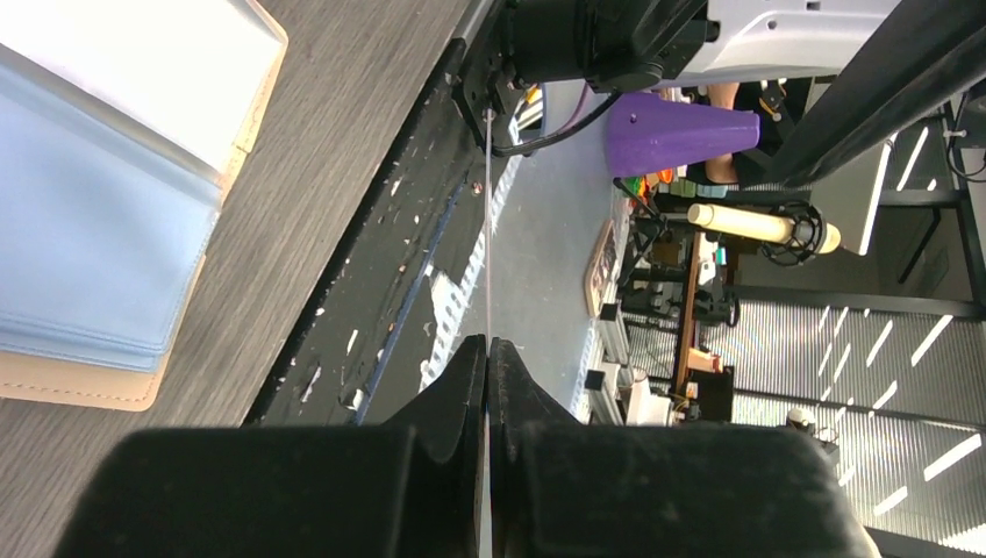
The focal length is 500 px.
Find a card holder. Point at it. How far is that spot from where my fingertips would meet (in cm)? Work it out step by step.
Where the fingertips would meet: pixel (482, 342), depth ~ 14.9 cm
Card holder: pixel (107, 209), depth ~ 15.0 cm
Forward = object depth - fingertip depth = 15.0 - 14.9 = 0.1 cm
Right of the fingertips ~ -11.3 cm
Down from the fingertips ~ -4.0 cm
Total distance = sqrt(forward**2 + right**2 + down**2) = sqrt(0.1**2 + (-11.3)**2 + (-4.0)**2) = 12.0 cm
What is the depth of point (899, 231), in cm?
401.1
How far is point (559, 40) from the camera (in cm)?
36.9
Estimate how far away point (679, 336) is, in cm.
268.2
